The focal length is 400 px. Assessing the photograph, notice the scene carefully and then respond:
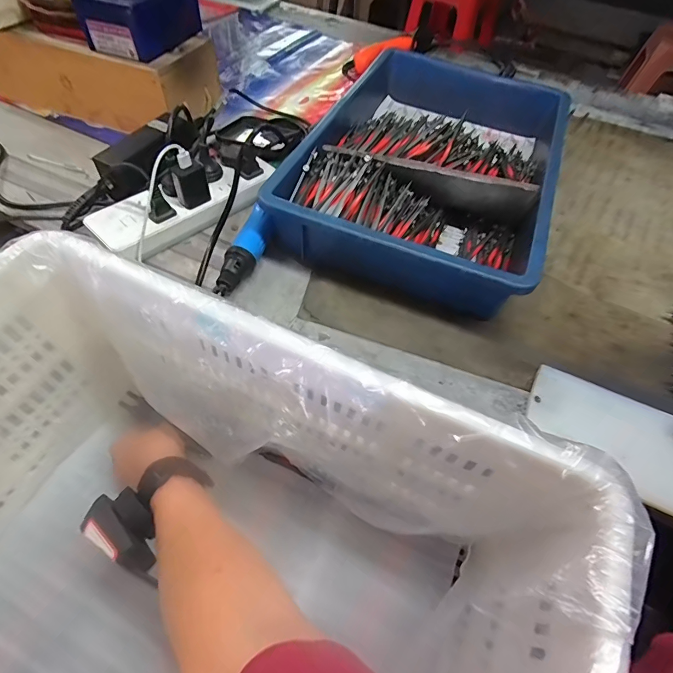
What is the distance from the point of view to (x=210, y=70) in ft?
2.014

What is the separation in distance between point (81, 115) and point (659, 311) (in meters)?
0.829

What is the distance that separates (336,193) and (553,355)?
0.940 feet

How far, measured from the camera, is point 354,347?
1.333 ft

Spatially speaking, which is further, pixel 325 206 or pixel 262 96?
pixel 262 96

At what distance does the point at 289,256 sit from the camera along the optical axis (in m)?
0.471

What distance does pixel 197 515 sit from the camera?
30.6cm

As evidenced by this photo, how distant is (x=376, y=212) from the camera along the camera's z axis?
0.447 metres

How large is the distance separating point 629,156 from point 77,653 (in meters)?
0.953

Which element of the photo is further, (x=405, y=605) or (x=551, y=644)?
(x=405, y=605)

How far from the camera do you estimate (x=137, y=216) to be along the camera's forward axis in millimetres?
454

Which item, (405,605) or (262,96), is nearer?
(405,605)

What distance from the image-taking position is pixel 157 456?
1.276 ft

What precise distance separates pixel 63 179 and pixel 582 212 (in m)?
0.723

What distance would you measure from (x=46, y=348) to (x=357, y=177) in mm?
355

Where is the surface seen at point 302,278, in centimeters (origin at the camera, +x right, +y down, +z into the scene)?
(-3.8, -6.4, 44.9)

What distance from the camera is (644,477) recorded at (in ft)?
1.114

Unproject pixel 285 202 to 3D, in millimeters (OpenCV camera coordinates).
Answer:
(-52, -137, 414)

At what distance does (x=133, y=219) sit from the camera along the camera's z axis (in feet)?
1.479

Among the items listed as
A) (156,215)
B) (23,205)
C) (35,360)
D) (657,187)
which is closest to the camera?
(35,360)

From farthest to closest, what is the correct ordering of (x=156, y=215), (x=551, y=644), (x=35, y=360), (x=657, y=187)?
(x=657, y=187)
(x=156, y=215)
(x=35, y=360)
(x=551, y=644)

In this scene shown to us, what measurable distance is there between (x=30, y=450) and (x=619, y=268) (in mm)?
691

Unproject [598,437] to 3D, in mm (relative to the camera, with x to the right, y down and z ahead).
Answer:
(232, 89, 358)
